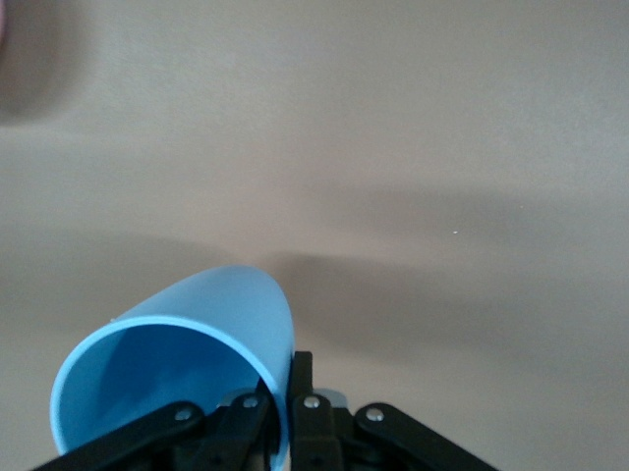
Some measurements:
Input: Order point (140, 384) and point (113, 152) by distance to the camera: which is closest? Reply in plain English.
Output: The nearer one is point (140, 384).
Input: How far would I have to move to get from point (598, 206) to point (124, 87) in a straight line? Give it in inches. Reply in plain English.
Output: Around 13.4 inches, point to point.
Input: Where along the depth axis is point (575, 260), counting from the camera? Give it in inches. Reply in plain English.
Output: I'd estimate 10.9 inches.
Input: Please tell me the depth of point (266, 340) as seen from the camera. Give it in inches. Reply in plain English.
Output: Roughly 5.4 inches.
